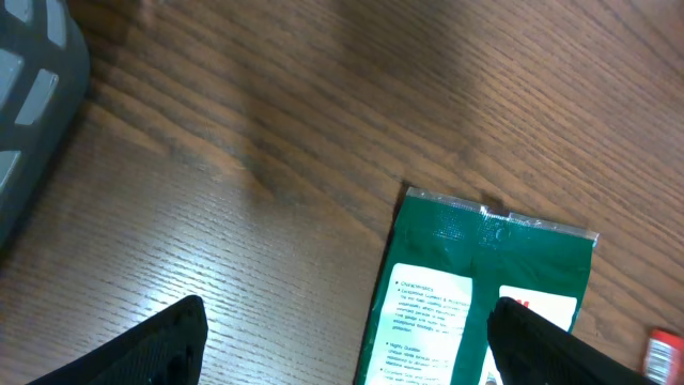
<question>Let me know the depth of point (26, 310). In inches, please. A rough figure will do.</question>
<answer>7 inches</answer>
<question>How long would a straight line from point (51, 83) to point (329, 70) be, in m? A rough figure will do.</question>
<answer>0.12 meters</answer>
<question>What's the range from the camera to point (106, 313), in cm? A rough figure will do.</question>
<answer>18 centimeters</answer>
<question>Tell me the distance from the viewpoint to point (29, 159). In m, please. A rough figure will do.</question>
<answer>0.13 meters</answer>
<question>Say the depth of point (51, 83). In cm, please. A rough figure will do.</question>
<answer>12 centimeters</answer>
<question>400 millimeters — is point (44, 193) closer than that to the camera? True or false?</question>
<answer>true</answer>
